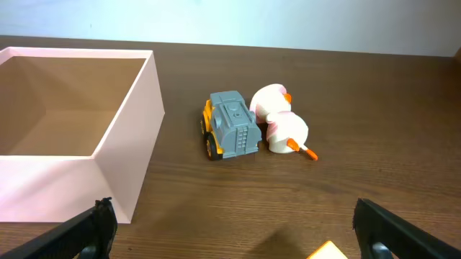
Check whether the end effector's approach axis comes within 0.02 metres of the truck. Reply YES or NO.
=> NO
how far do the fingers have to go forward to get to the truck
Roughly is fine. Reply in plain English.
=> It's 0.16 metres.
